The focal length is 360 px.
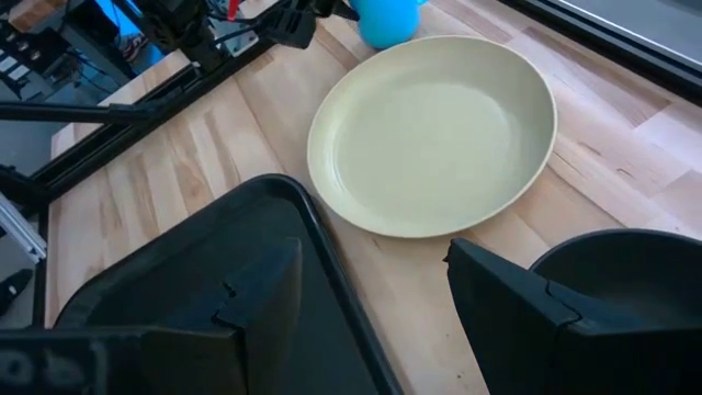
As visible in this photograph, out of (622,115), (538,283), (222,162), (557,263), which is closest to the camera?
(538,283)

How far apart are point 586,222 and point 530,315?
0.959 feet

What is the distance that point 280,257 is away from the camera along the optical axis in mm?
91

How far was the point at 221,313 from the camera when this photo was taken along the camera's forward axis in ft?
0.21

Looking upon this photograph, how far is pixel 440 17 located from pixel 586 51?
187 mm

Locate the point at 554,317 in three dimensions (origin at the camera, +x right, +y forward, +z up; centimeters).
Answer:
(3.5, 6.0, -2.1)

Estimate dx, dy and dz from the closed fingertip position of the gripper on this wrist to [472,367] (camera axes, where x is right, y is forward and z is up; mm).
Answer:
(93, 191, -125)

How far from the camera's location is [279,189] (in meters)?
0.42

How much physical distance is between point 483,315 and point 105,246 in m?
0.55

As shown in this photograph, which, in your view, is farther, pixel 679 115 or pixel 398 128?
pixel 398 128

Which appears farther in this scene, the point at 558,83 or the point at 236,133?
the point at 236,133

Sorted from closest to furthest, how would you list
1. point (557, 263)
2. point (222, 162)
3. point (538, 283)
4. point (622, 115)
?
1. point (538, 283)
2. point (557, 263)
3. point (622, 115)
4. point (222, 162)

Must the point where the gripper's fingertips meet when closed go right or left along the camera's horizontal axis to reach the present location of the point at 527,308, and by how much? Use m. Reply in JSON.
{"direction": "right", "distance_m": 0.022}

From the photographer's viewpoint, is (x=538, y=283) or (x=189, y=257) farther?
(x=189, y=257)

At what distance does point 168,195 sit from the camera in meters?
0.50

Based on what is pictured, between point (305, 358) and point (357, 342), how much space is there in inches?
2.10

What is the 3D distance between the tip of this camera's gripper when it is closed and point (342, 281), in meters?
0.25

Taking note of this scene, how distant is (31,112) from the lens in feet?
1.59

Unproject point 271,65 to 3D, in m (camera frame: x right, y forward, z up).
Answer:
(-0.123, 0.558, 0.206)

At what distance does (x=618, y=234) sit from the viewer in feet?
0.76

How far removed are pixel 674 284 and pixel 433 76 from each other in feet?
1.01

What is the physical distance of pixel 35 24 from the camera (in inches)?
47.94

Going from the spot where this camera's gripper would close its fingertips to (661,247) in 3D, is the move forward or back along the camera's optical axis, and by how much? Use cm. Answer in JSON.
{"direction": "forward", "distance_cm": 11.8}

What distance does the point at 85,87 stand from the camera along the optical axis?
1542mm

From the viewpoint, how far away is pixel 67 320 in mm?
423

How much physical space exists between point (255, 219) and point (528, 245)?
29.2 cm

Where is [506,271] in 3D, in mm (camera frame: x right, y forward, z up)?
(35, 79, -17)
